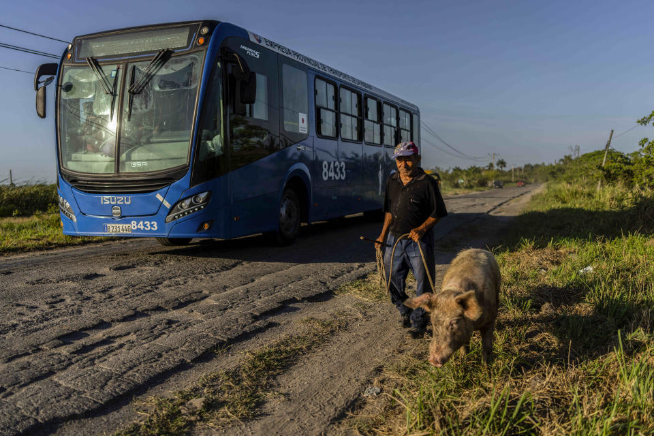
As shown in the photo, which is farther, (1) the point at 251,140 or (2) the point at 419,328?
(1) the point at 251,140

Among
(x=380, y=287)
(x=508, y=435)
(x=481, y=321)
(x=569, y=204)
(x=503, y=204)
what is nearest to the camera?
(x=508, y=435)

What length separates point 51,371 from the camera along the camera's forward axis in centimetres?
350

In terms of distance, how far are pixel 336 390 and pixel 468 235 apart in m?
8.85

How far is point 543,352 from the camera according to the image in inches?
154

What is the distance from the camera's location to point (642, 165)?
12352mm

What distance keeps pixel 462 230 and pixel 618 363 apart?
914cm

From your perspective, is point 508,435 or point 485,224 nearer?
point 508,435

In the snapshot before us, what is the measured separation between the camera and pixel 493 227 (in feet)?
43.5

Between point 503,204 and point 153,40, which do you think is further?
point 503,204

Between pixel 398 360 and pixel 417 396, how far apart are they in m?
0.88

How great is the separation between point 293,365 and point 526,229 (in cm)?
921

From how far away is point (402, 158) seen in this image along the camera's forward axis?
449 cm

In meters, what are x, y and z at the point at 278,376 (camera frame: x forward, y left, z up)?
(3.57, 0.35, -1.15)

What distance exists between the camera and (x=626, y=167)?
57.6 ft

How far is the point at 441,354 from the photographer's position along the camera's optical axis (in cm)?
314

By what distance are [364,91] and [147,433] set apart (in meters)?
11.0

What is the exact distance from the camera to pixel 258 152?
8203 mm

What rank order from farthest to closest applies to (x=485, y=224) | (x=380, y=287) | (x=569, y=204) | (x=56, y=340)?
(x=569, y=204) → (x=485, y=224) → (x=380, y=287) → (x=56, y=340)

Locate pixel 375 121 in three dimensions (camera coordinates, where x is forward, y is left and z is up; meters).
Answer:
(13.41, -1.31, 2.63)

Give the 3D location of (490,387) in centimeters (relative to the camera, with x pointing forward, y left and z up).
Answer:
(323, -107, -111)

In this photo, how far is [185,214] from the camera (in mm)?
7062

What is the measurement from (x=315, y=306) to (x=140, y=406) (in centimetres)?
270
